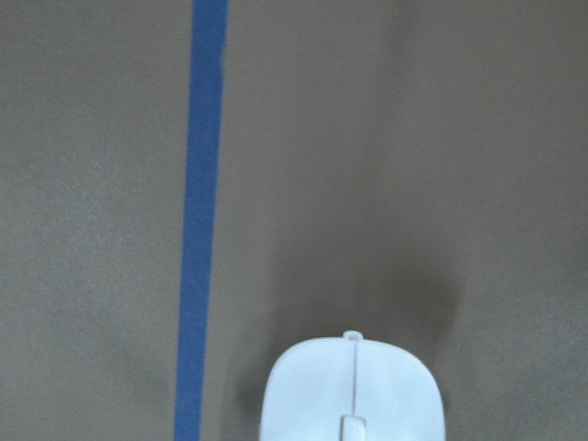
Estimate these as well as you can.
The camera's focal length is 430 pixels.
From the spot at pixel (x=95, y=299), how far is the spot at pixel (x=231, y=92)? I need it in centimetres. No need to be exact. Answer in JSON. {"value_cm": 9}
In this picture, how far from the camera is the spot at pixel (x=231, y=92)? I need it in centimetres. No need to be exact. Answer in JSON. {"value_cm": 13}
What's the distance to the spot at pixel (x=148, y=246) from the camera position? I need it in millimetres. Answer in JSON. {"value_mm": 153}
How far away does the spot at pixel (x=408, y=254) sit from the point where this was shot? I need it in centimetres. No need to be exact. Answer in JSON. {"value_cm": 14}
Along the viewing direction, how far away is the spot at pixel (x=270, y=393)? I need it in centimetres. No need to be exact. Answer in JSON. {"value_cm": 13}
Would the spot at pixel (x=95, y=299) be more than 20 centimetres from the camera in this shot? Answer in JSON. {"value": false}
